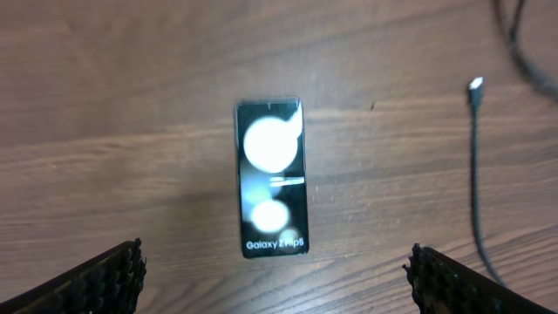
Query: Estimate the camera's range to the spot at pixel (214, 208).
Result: around 0.297 m
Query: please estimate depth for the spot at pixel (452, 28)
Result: around 0.317 m
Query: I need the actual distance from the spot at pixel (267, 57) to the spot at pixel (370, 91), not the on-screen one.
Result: around 0.118 m
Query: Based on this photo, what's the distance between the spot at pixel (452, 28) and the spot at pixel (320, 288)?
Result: around 0.325 m
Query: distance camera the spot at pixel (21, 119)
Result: around 0.284 m
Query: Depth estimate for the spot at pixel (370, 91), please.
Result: around 0.309 m
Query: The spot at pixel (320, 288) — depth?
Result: around 0.303 m
